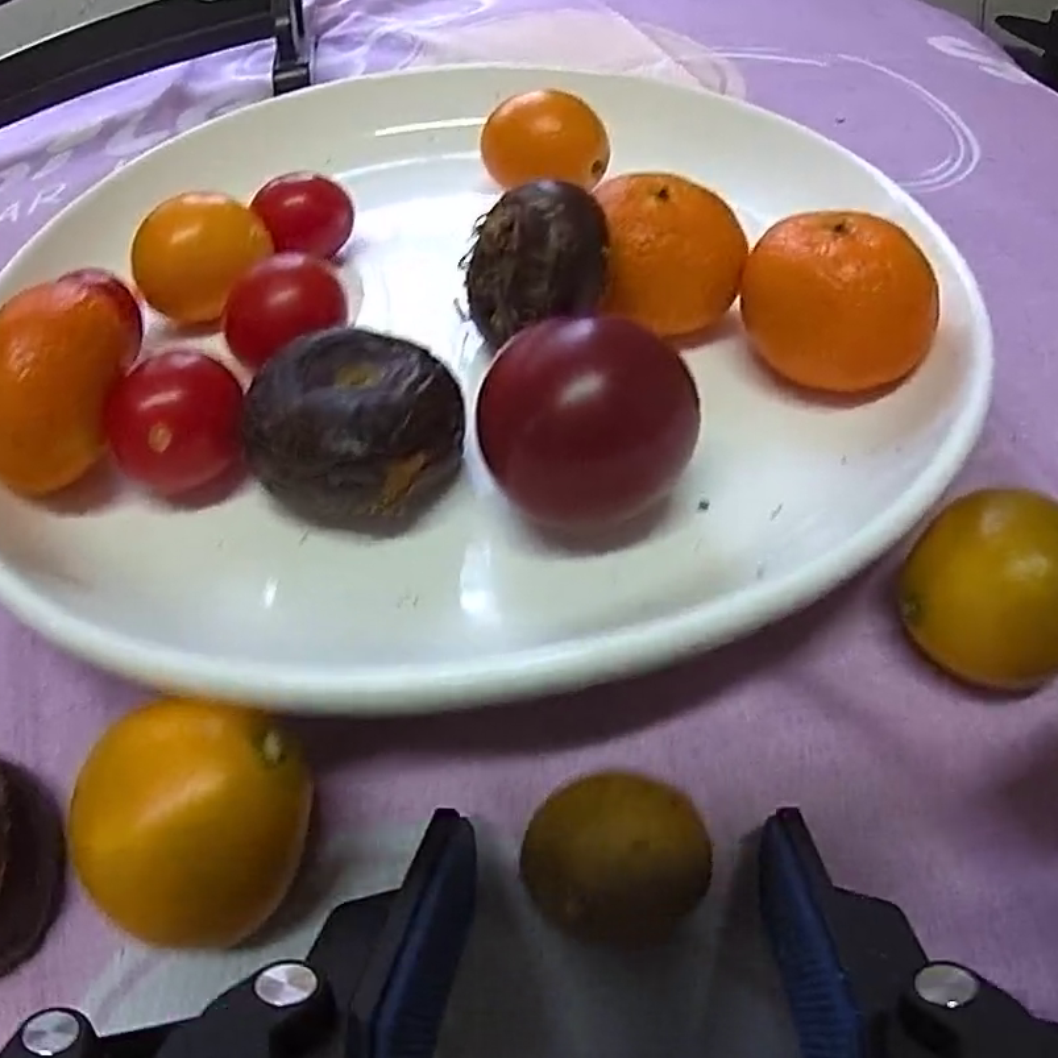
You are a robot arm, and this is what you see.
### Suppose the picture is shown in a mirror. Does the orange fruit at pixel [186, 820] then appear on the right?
Yes.

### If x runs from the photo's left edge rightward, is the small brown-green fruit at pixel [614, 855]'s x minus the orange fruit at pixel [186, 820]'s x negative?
No.

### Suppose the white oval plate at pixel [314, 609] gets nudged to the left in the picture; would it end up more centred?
No.

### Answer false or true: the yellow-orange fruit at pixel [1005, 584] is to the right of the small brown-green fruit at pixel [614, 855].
True.

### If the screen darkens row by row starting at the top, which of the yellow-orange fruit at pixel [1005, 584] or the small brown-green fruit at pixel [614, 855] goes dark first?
The yellow-orange fruit.

